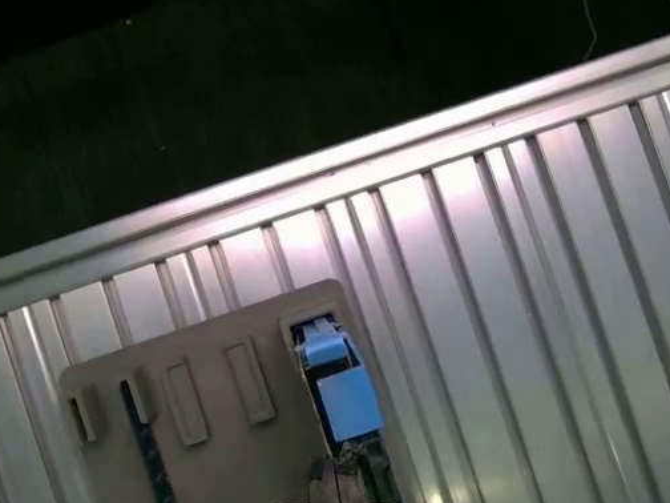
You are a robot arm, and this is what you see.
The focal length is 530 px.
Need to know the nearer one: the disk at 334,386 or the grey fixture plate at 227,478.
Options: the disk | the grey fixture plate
the disk
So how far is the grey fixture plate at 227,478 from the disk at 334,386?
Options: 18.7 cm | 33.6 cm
18.7 cm
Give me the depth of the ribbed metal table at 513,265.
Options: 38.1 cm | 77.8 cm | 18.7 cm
38.1 cm
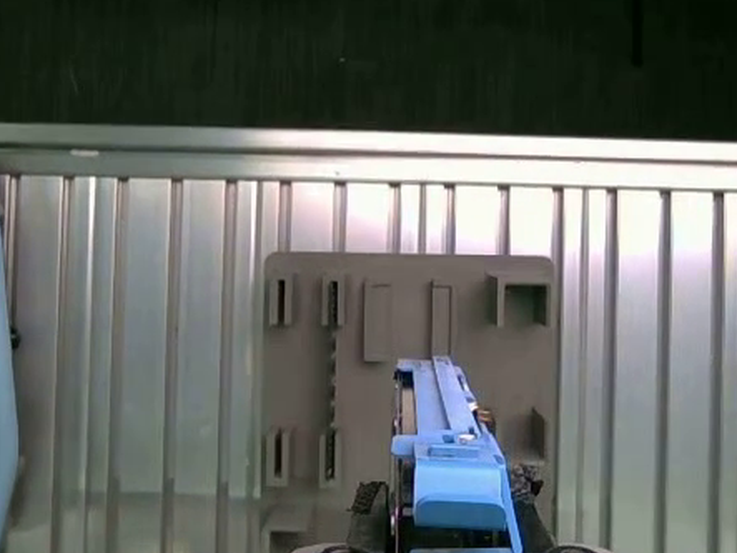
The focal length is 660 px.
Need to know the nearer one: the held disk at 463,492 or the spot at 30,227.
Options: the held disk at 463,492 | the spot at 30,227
the held disk at 463,492
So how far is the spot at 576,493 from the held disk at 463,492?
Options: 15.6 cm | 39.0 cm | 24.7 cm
39.0 cm
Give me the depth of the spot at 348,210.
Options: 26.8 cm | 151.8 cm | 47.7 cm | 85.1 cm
47.7 cm
